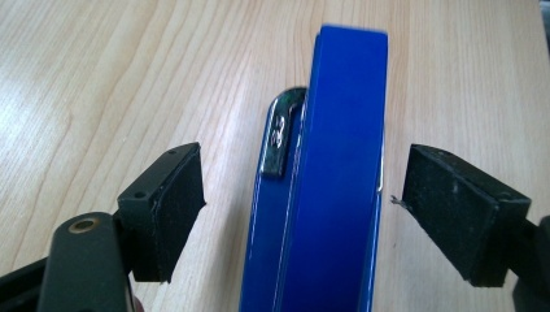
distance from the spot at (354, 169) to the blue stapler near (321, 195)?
13 mm.
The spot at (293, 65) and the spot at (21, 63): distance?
159 mm.
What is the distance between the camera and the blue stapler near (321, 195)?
86 mm.
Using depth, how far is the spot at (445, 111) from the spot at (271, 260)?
119 mm.
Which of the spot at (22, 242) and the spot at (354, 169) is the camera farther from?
The spot at (22, 242).
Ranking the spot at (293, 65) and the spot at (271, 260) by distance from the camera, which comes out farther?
The spot at (293, 65).
